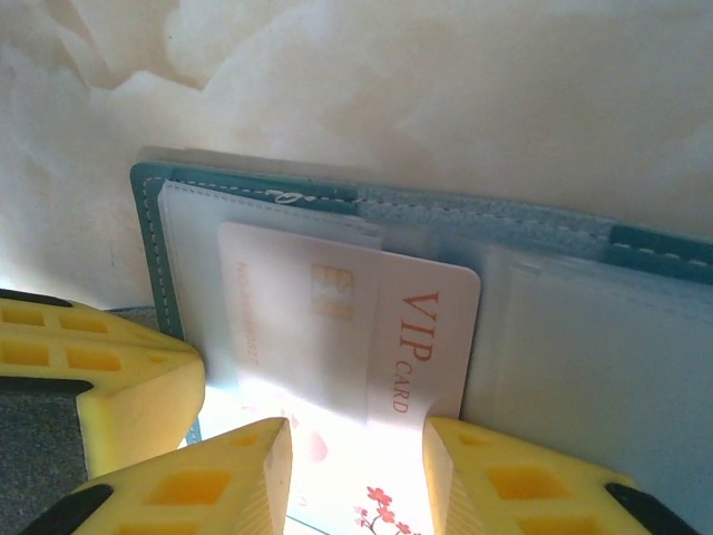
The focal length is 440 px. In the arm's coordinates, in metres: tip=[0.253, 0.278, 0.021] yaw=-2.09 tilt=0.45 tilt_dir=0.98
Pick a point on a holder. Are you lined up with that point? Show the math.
Holder: at (150, 223)
Spot straight below the gripper: (370, 421)
Gap right in the image ~ -0.057 m
Gap up in the image ~ 0.039 m
Image right, in the arm's axes = (cos(yaw), sin(yaw)) = (cos(-2.09), sin(-2.09)) = (-0.496, -0.868)
Image up, in the arm's axes = (-sin(yaw), cos(yaw)) = (0.868, -0.496)
Move = gap right * image right + gap up * image up = -0.057 * (-0.496, -0.868) + 0.039 * (0.868, -0.496) = (0.062, 0.030) m
Goal = tip + move = (0.253, 0.278) + (0.062, 0.030) = (0.315, 0.308) m
Length of the move = sqrt(0.062**2 + 0.030**2) = 0.069 m
Lined up (within 0.02 m)? 0.069 >= 0.02, so no
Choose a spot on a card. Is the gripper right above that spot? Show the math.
Card: at (368, 334)
Spot straight below the gripper: (370, 421)
Gap right in the image ~ -0.001 m
Gap up in the image ~ 0.022 m
Image right, in the arm's axes = (cos(yaw), sin(yaw)) = (cos(-2.09), sin(-2.09)) = (-0.496, -0.868)
Image up, in the arm's axes = (-sin(yaw), cos(yaw)) = (0.868, -0.496)
Move = gap right * image right + gap up * image up = -0.001 * (-0.496, -0.868) + 0.022 * (0.868, -0.496) = (0.020, -0.010) m
Goal = tip + move = (0.253, 0.278) + (0.020, -0.010) = (0.273, 0.268) m
Length of the move = sqrt(0.020**2 + (-0.010)**2) = 0.022 m
Lined up (within 0.02 m)? 0.022 >= 0.02, so no
